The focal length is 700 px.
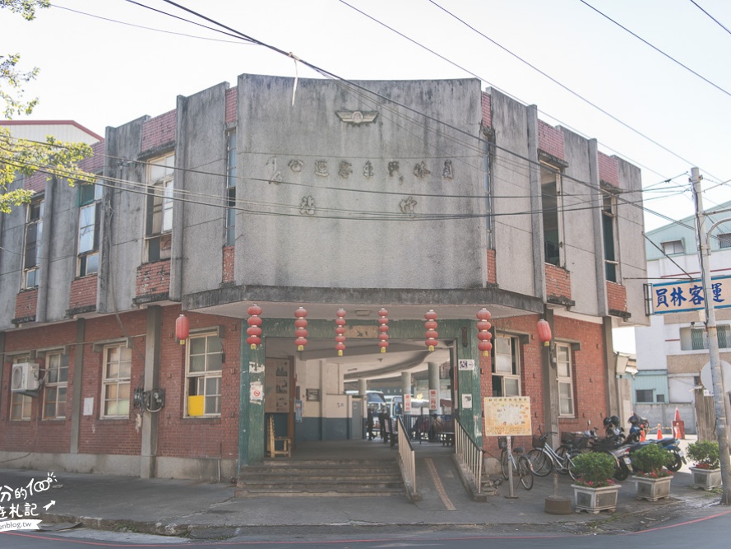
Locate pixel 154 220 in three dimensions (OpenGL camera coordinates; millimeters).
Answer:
(-5596, 1421, -18469)

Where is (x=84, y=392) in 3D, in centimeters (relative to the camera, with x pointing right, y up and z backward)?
(-824, -344, -2032)

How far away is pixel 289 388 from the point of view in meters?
21.6

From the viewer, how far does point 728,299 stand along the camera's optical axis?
16429 millimetres

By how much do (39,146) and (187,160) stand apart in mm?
3521

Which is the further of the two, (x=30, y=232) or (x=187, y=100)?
(x=30, y=232)

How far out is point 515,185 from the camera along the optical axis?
17.6 m

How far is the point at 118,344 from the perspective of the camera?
19.9 metres

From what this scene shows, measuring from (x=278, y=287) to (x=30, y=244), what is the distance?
1164 cm

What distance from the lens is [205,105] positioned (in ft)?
57.6

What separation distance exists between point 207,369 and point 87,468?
5301 mm

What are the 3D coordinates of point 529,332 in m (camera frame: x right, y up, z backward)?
(4.48, -1.59, -19.13)

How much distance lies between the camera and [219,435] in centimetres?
1661

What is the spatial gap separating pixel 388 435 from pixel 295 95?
12752 mm

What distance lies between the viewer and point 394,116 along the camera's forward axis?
16623 millimetres

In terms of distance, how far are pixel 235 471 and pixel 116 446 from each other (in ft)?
15.4

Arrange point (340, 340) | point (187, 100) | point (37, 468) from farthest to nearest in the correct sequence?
point (37, 468), point (187, 100), point (340, 340)

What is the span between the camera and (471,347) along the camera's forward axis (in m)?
17.1

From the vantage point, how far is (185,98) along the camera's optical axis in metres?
17.9

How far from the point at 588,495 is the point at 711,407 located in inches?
617

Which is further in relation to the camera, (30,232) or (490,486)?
(30,232)

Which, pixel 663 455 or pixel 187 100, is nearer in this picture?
pixel 663 455

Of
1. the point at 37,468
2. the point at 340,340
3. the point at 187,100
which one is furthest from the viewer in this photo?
the point at 37,468
